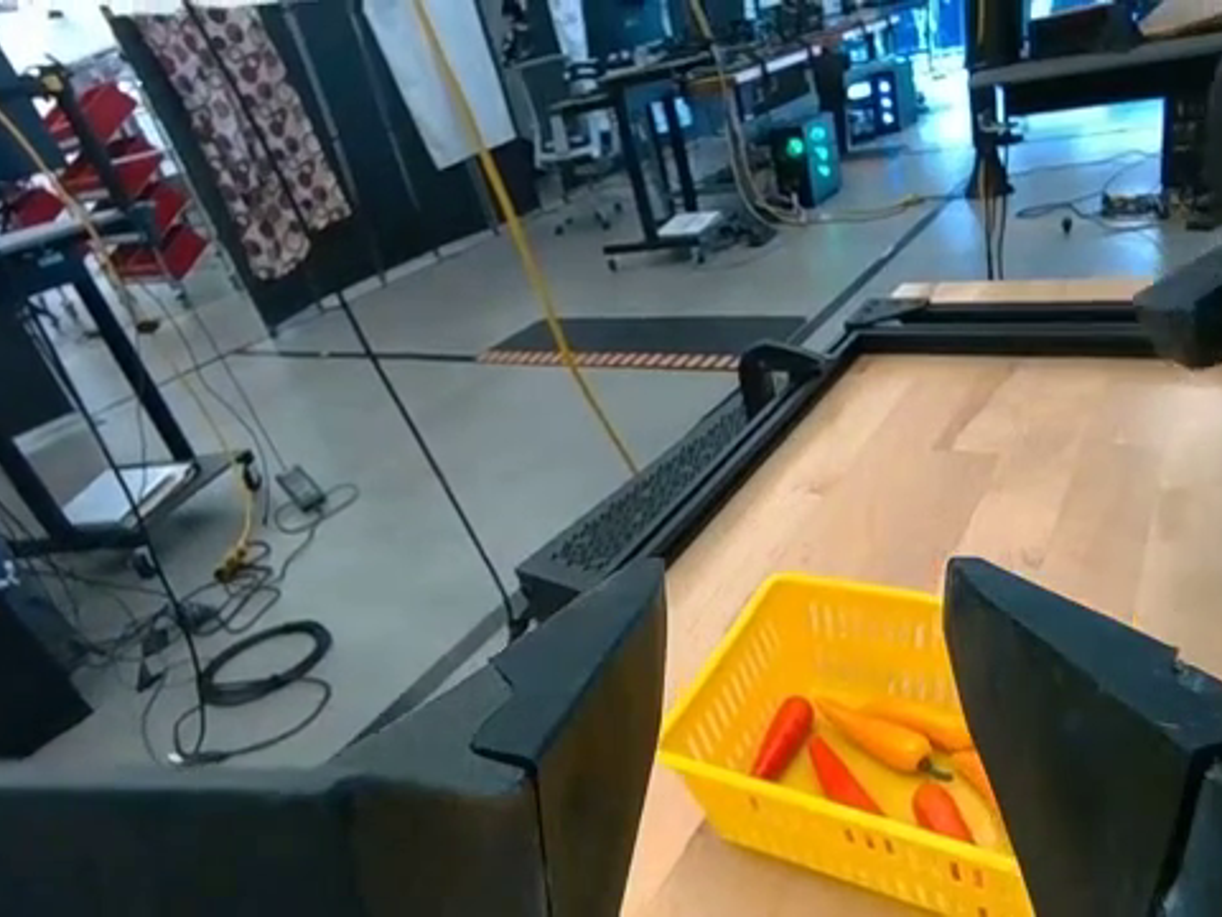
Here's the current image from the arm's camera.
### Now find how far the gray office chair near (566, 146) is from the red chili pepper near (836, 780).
5254 millimetres

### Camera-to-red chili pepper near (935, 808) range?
308 millimetres

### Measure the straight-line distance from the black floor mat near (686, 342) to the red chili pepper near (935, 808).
3029 millimetres

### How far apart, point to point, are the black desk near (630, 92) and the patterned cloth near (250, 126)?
2093 millimetres

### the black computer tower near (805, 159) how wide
365 millimetres

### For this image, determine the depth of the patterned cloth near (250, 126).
4337 millimetres

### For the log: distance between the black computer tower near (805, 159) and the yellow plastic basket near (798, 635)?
4572 millimetres

